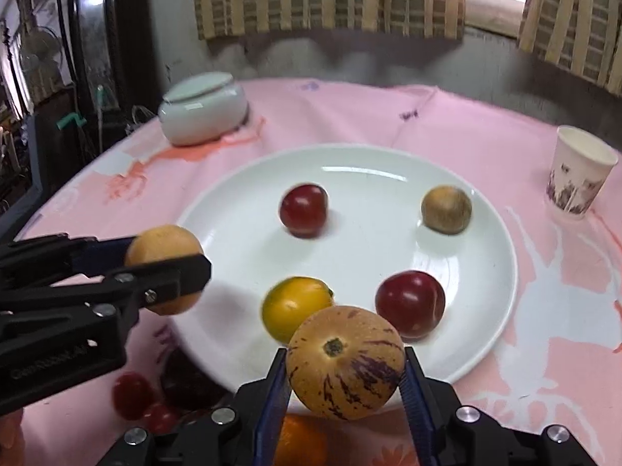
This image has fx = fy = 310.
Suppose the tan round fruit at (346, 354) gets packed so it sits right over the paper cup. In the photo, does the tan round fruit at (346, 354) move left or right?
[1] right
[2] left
1
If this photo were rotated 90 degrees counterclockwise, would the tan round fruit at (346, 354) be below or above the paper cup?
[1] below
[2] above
1
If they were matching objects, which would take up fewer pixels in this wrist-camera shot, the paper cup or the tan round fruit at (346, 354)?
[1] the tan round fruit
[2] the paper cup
2
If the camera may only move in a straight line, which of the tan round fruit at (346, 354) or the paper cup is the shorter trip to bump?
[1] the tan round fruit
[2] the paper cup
1
